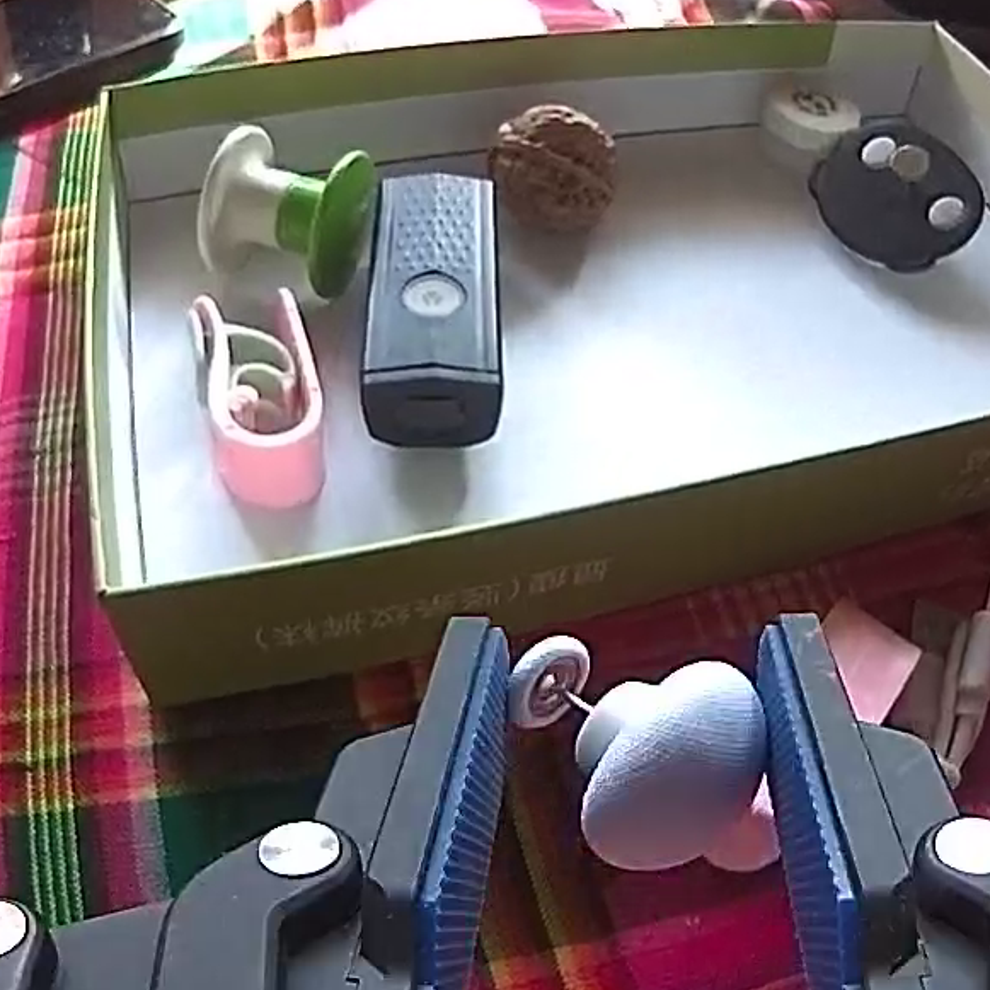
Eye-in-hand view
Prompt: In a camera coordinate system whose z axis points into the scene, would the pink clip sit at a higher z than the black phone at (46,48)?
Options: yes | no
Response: no

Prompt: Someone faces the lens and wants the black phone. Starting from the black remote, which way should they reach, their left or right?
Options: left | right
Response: right

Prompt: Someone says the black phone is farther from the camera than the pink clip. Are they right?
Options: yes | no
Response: yes

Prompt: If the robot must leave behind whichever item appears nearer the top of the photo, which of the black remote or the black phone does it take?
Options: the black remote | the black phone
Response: the black remote

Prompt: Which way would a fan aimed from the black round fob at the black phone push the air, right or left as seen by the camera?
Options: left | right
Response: left

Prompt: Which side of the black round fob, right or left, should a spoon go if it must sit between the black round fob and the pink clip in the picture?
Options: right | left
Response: left

